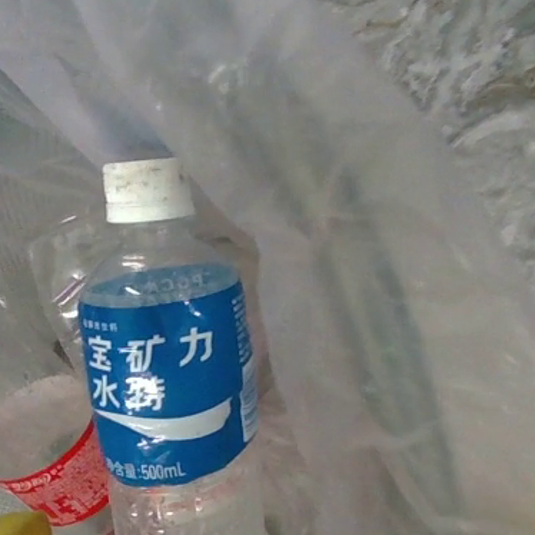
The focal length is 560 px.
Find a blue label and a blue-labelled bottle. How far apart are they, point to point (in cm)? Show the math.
Blue label: at (170, 369), depth ≈ 18.7 cm
Blue-labelled bottle: at (165, 331), depth ≈ 18.5 cm
Offset across the image ≈ 1.3 cm
Depth offset = 18.7 − 18.5 = 0.2 cm
Straight-line distance = √(offset across the image² + depth offset²) = √(1.3² + 0.2²) = 1.3 cm
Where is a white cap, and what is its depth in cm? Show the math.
Pixel: (146, 190)
Edges: (106, 195), (187, 186)
Size in pixels = √((187 − 106)² + (195 − 186)²) = 81 px
True size ≈ 2.8 cm
Depth = focal length × true size / size in pixels = 560 × 2.8 / 81 = 19.4 cm
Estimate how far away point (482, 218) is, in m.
0.319
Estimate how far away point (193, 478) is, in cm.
20.3
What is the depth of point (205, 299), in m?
0.190
